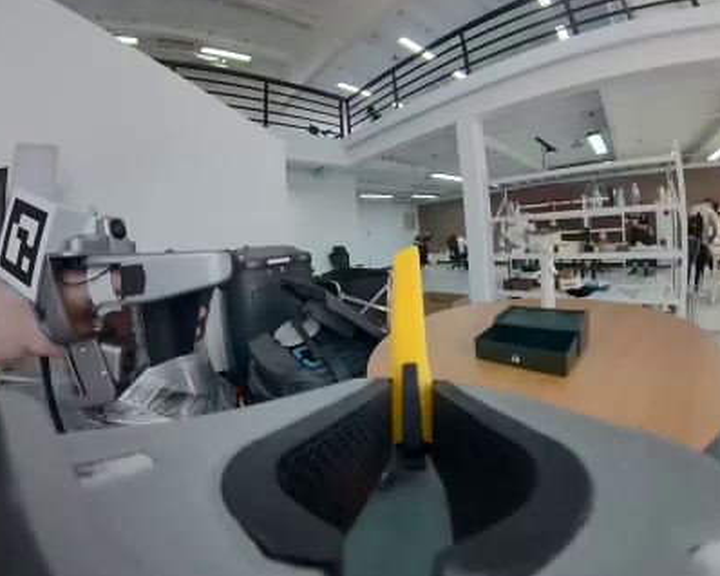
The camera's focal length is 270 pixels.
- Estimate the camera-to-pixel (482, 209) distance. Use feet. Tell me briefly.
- Roughly 8.7 feet from the viewpoint.
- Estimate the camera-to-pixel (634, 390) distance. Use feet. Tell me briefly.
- Roughly 1.2 feet from the viewpoint.
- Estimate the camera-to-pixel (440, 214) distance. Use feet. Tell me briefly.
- Roughly 17.4 feet from the viewpoint.
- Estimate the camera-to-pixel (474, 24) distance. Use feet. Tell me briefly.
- Roughly 6.9 feet from the viewpoint.
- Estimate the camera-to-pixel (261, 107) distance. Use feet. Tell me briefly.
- Roughly 12.0 feet from the viewpoint.
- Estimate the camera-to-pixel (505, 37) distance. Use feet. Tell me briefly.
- Roughly 6.5 feet from the viewpoint.
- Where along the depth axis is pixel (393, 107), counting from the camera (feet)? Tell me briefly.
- It's 11.6 feet away.
